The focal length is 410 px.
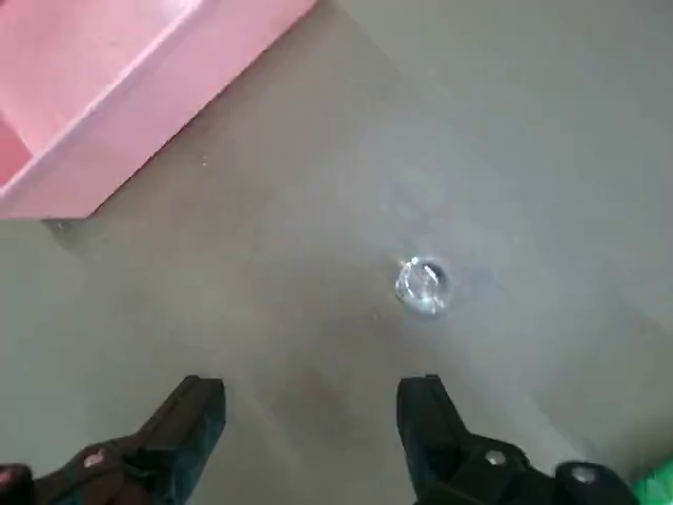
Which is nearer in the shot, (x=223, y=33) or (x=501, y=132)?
(x=223, y=33)

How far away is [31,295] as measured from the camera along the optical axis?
1.283 feet

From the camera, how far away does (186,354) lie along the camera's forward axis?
0.365m

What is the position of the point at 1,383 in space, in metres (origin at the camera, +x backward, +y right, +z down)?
(-0.395, -0.331, 0.124)

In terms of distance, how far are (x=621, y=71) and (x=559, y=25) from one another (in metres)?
0.059

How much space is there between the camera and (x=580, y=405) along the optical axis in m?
0.313

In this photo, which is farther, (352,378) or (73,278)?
(73,278)

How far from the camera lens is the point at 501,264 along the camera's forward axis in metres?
0.323

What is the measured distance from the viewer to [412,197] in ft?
1.099

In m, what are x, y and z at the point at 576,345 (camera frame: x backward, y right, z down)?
(-0.314, 0.184, 0.069)

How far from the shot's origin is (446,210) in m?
0.331

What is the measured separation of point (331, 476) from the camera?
13.51 inches

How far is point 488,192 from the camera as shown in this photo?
326 mm

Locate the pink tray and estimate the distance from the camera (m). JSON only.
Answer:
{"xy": [159, 100], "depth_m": 0.311}

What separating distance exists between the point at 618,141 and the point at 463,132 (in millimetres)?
117

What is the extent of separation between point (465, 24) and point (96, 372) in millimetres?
449

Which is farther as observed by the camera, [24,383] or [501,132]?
[24,383]

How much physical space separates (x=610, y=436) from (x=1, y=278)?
0.560 meters
